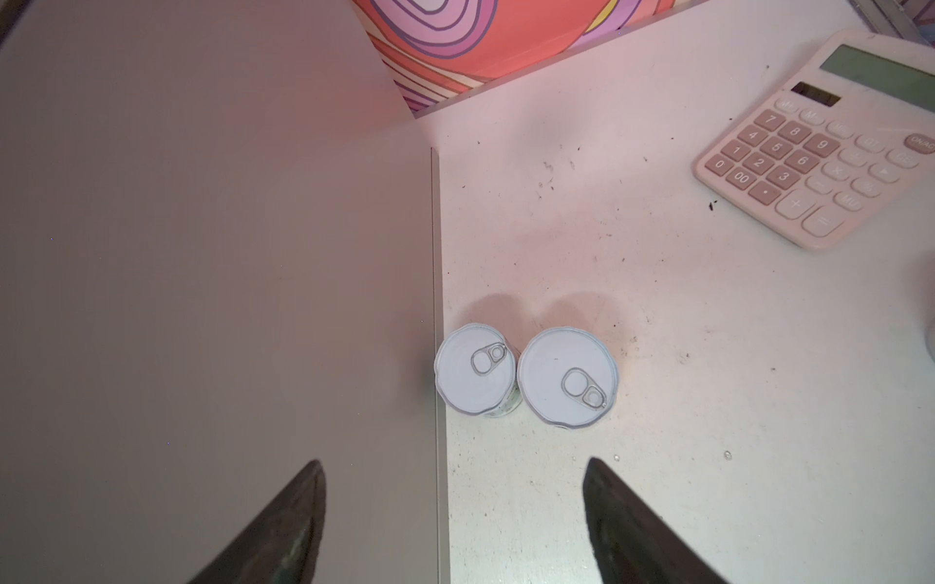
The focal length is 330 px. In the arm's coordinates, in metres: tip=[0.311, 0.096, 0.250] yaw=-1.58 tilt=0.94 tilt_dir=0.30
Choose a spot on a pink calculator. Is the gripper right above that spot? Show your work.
Pink calculator: pixel (819, 146)
Where the gripper would land: (547, 454)
Error right in the image ≈ 0.253 m
Error up in the image ≈ 0.218 m
Image right, in the arm's axes = (cos(yaw), sin(yaw)) = (cos(-1.58), sin(-1.58)) = (-0.009, -1.000)
Image up, in the arm's axes = (-sin(yaw), cos(yaw)) = (1.000, -0.009)
Move = error right × image right + error up × image up = 0.253 × (-0.009, -1.000) + 0.218 × (1.000, -0.009) = (0.216, -0.255) m
New position = tip + move = (0.311, 0.096) + (0.216, -0.255) = (0.527, -0.159) m
Length of the move = √(0.216² + (-0.255)²) = 0.334 m
Lined up (within 0.02 m)? 0.334 ≥ 0.02, so no
